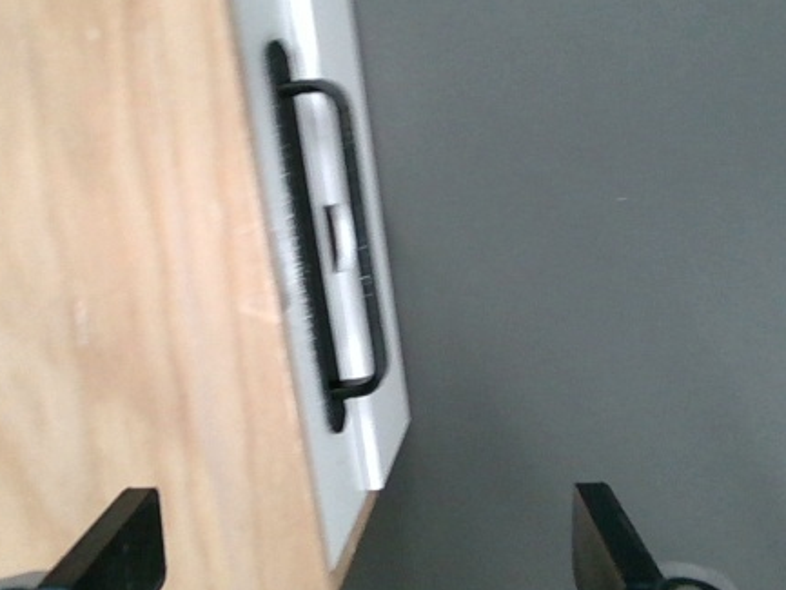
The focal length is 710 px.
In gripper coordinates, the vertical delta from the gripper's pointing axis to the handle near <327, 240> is 0.056 m up.
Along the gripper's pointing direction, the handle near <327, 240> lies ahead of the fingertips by 0.232 m.
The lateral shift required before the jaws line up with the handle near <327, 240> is 0.038 m left.
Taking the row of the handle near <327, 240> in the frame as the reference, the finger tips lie below it.
